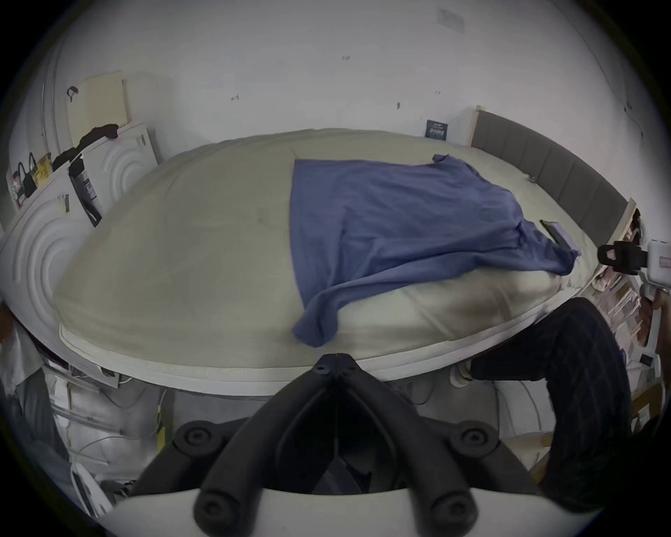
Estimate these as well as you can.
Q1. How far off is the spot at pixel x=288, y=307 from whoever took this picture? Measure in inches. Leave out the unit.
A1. 9

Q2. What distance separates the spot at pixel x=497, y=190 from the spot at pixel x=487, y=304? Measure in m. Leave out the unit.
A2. 0.46

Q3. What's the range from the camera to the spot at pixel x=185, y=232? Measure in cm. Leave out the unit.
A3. 30

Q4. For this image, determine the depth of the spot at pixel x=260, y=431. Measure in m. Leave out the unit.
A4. 0.05

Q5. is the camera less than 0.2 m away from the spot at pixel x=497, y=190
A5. Nope.

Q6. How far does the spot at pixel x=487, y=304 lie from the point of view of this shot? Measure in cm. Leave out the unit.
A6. 24

